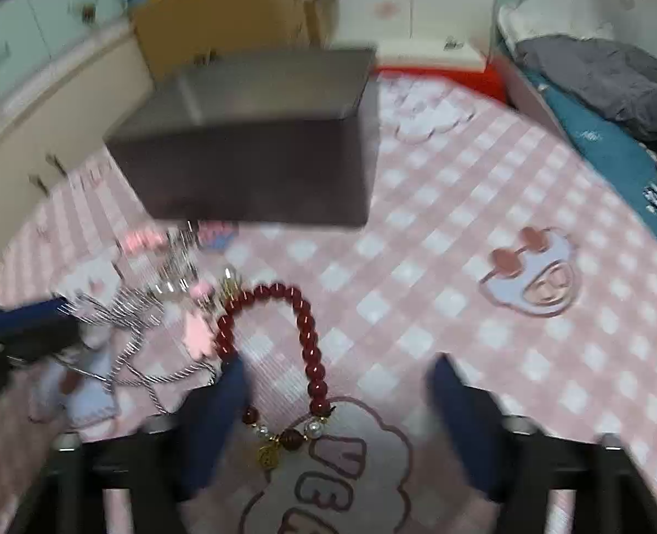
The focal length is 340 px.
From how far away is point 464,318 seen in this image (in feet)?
0.445

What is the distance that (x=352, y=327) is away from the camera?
0.461 feet

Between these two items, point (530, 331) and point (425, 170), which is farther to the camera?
point (425, 170)

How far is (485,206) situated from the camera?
0.170m

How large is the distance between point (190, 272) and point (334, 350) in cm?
8.9

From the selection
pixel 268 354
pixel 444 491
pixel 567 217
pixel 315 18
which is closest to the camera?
pixel 444 491

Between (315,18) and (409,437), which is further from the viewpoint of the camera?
(315,18)

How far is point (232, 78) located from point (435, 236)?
0.140 m

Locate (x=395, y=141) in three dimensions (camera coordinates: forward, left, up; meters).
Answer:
(0.212, -0.044, 0.084)

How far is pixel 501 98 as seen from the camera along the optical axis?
1.084 meters

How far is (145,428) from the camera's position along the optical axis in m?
0.068

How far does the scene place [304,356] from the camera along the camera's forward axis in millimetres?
134

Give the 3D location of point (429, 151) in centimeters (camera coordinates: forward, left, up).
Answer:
(20.2, -6.4, 7.4)

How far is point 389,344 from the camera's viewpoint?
13.4 centimetres

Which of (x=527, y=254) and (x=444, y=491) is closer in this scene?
(x=444, y=491)

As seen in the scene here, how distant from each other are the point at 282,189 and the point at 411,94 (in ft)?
0.526

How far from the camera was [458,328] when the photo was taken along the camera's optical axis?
0.133 metres

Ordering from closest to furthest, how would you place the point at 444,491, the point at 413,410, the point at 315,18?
the point at 444,491 < the point at 413,410 < the point at 315,18

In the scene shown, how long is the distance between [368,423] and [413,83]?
0.868 feet

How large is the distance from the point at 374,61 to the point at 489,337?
0.150 m

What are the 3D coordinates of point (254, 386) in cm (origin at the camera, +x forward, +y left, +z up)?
(13.0, 3.0, -4.9)

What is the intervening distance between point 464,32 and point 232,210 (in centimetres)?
155.5

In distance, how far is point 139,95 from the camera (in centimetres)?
80.7
